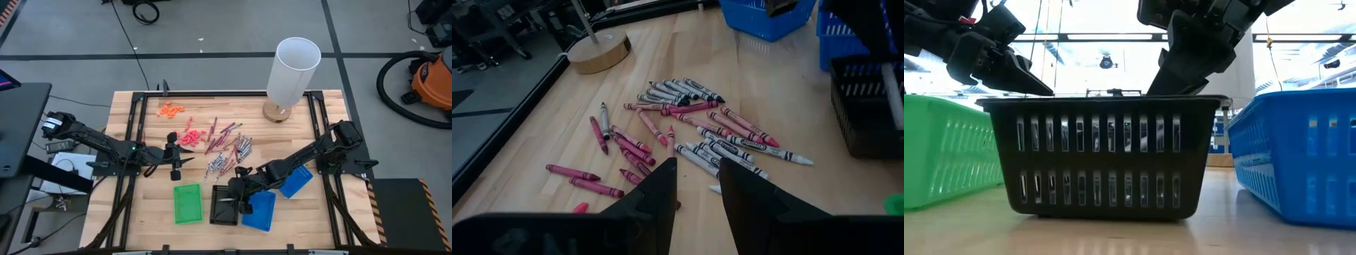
end effector approach offset of the crayons at pixel (696, 122): 19.1 cm
